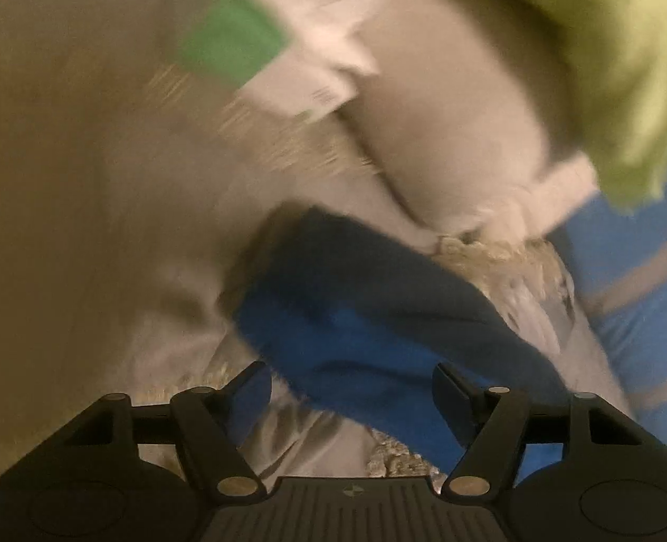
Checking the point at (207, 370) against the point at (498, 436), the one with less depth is the point at (498, 436).
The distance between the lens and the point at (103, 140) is 18.4 cm.
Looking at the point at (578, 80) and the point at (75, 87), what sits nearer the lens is the point at (75, 87).
